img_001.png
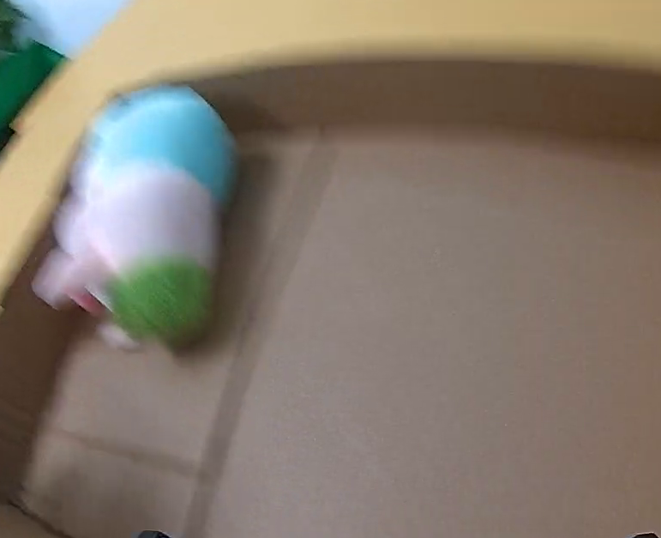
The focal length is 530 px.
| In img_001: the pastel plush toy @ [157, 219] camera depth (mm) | 353 |
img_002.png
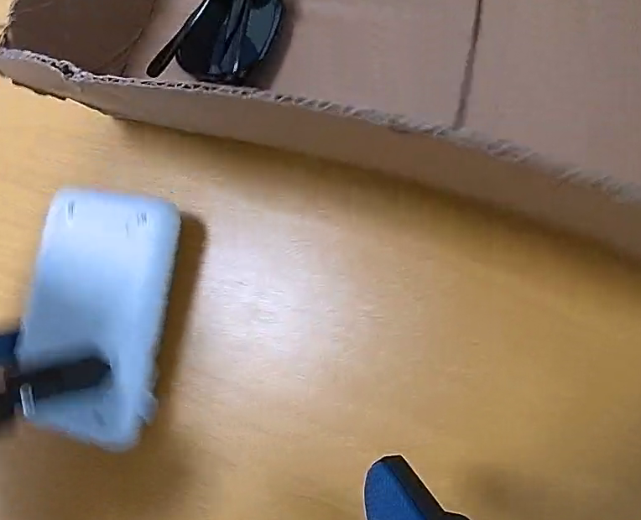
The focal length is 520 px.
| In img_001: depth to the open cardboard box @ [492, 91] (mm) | 344 |
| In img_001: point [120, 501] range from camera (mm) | 312 |
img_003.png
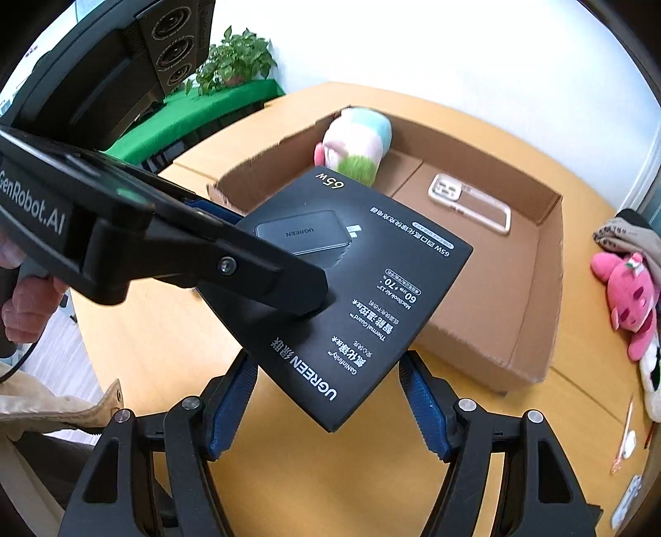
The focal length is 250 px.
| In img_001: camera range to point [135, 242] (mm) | 342 |
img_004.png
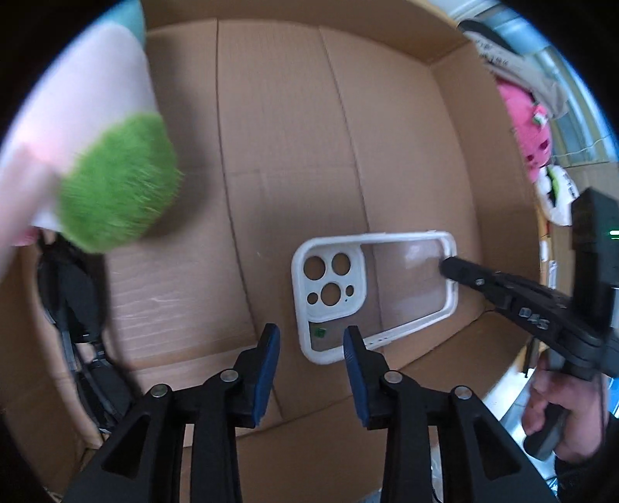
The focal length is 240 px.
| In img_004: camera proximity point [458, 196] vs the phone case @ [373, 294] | phone case @ [373, 294] |
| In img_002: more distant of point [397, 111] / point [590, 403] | point [397, 111] |
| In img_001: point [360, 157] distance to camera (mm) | 409 |
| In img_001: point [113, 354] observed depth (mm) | 382 |
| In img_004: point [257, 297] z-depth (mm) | 126 |
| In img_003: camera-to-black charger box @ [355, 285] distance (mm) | 90 |
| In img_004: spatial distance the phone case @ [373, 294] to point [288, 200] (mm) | 82 |
